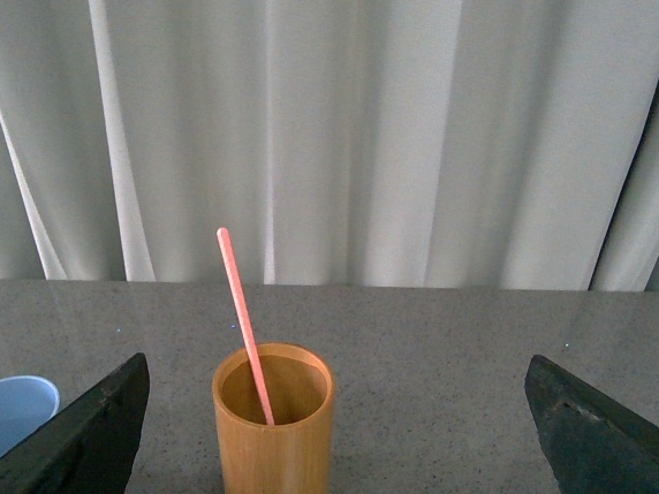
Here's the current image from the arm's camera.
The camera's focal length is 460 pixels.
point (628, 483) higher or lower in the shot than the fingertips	Lower
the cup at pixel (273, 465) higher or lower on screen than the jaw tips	Lower
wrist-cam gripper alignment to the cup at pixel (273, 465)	Left by 1.9 centimetres, down by 18.7 centimetres
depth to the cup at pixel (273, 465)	29.0 centimetres
